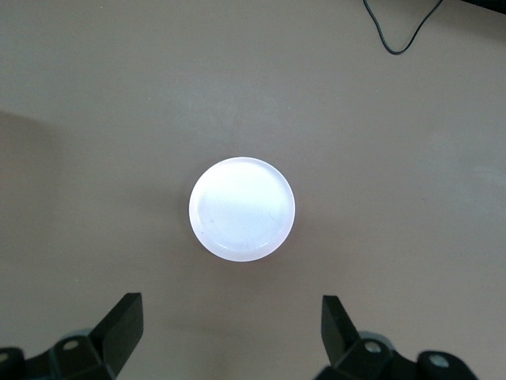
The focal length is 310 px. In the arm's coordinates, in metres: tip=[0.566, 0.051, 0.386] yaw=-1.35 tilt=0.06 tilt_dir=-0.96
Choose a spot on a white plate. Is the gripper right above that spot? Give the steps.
White plate: at (241, 199)
Going straight down, the gripper lands at: (234, 205)
Error right in the picture ≈ 0.012 m
Error up in the picture ≈ 0.010 m
Picture right, in the arm's axes = (cos(yaw), sin(yaw)) = (cos(-1.35), sin(-1.35)) = (0.219, -0.976)
Picture up, in the arm's axes = (-sin(yaw), cos(yaw)) = (0.976, 0.219)
Move = error right * picture right + error up * picture up = 0.012 * (0.219, -0.976) + 0.010 * (0.976, 0.219) = (0.012, -0.010) m
Goal = tip + move = (0.566, 0.051) + (0.012, -0.010) = (0.578, 0.041) m
Distance to move = sqrt(0.012^2 + (-0.010)^2) = 0.016 m
Lined up (within 0.02 m)? 0.016 < 0.02, so yes
